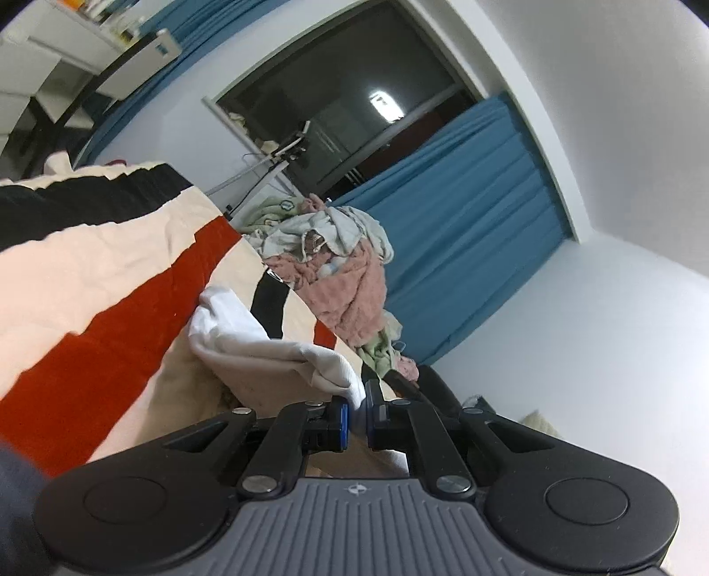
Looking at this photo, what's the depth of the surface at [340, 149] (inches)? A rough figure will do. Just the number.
76
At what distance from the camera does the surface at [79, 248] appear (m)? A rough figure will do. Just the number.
0.26
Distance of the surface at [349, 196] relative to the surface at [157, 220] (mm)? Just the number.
1505
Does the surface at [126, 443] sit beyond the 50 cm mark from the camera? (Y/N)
N
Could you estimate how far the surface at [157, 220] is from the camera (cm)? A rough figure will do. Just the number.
48
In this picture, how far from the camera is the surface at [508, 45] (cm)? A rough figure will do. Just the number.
152
